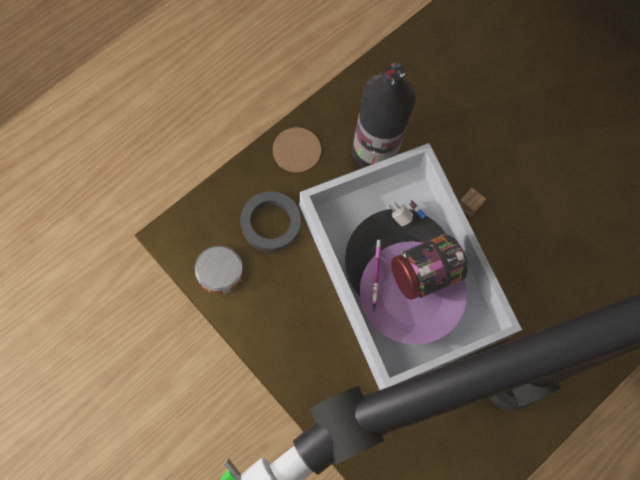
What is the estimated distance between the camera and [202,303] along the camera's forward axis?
140.3 centimetres

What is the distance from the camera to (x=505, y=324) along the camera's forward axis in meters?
1.37

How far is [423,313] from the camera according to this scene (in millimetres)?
1384

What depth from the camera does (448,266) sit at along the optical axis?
4.298ft

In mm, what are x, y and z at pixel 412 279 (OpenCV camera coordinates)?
(156, 67, 1298)

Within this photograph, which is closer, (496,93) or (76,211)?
(496,93)

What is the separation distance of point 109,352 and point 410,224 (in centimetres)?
96.0

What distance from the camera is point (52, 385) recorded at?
6.457ft

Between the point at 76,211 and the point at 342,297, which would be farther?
the point at 76,211

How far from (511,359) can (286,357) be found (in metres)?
0.53

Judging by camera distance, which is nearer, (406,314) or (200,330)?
(406,314)

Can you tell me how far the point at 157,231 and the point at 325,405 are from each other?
58.5 centimetres

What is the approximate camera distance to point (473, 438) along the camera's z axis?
4.429ft

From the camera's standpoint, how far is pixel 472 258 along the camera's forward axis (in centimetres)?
140.2

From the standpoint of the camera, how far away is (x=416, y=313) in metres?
1.38

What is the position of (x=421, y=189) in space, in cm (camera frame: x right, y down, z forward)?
(19.6, -9.7, 148.1)

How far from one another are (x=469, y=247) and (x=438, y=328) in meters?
0.16

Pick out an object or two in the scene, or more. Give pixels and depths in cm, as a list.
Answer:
- block (471, 202): 144.4 cm
- can (219, 269): 138.7 cm
